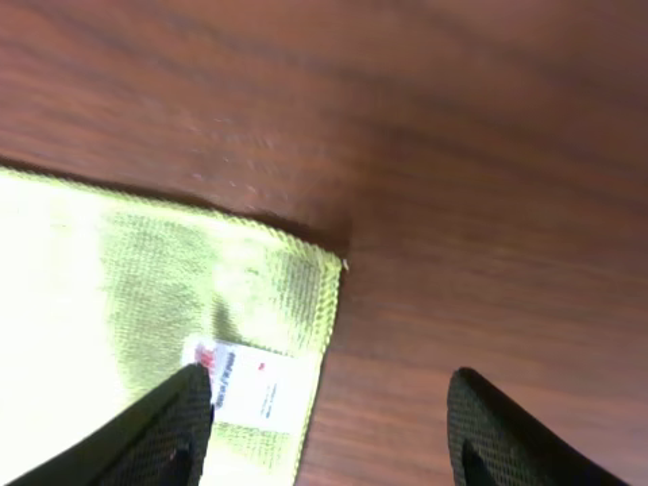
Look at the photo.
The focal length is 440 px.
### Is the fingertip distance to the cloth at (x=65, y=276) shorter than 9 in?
Yes

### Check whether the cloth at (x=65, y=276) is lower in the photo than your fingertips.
No

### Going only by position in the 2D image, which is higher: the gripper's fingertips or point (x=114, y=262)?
Point (x=114, y=262)

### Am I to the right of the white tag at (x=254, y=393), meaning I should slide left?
Yes

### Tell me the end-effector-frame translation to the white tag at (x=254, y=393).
0.9 in to the left, 1.2 in down, 1.3 in forward

